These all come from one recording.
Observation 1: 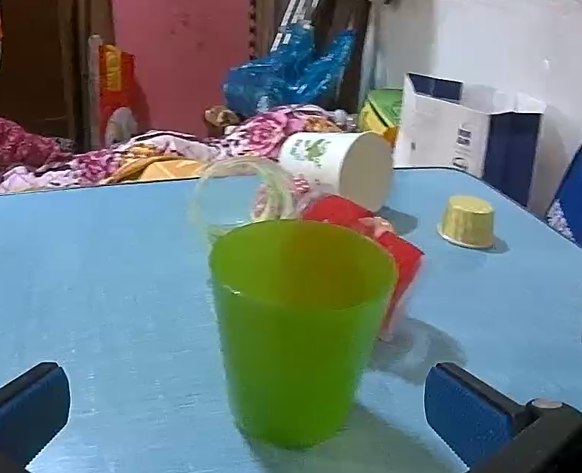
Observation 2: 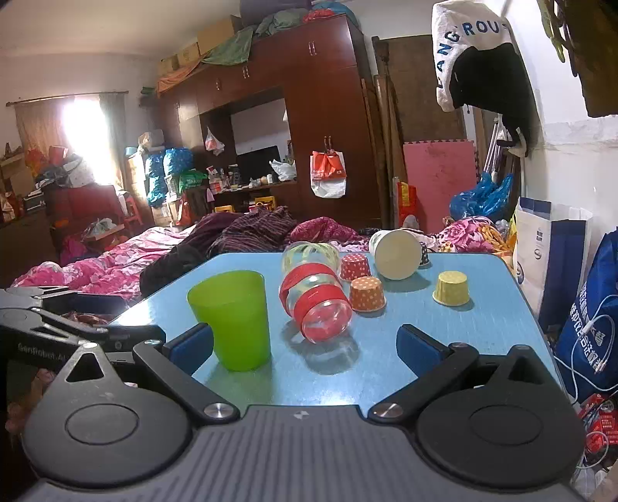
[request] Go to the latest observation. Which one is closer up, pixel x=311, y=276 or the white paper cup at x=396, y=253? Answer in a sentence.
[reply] Pixel x=311, y=276 and the white paper cup at x=396, y=253 differ in depth, and the closer of them is pixel x=311, y=276.
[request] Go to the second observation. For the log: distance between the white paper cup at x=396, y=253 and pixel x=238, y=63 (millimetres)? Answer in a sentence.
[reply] The 3D distance between the white paper cup at x=396, y=253 and pixel x=238, y=63 comes to 3137 mm.
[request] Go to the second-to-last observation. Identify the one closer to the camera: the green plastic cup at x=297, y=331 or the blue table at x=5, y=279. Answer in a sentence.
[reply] Looking at the green plastic cup at x=297, y=331 and the blue table at x=5, y=279, the camera sits closer to the green plastic cup.
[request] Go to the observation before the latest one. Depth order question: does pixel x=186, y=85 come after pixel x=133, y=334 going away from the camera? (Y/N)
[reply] Y.
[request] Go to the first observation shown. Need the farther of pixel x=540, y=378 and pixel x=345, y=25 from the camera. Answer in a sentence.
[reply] Of pixel x=540, y=378 and pixel x=345, y=25, the one with the larger depth is pixel x=345, y=25.
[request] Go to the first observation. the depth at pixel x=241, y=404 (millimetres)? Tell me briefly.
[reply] From the lens, pixel x=241, y=404 is about 235 mm away.
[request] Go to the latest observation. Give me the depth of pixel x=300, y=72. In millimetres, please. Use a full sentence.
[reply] The distance from the camera to pixel x=300, y=72 comes out to 2340 mm.
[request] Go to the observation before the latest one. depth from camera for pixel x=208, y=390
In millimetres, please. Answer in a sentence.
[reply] Relative to the camera, pixel x=208, y=390 sits at a depth of 268 mm.
